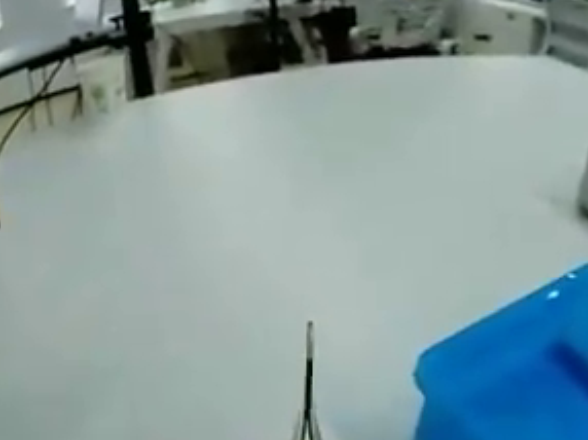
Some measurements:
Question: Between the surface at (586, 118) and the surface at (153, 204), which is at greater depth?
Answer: the surface at (586, 118)

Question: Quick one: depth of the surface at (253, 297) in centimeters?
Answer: about 24.5 centimetres

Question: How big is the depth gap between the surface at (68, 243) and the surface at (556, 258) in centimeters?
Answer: about 4.1 centimetres

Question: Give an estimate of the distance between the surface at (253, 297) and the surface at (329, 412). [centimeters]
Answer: about 8.7 centimetres

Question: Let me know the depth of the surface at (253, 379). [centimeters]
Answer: about 19.7 centimetres

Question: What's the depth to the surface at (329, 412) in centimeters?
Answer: about 17.9 centimetres

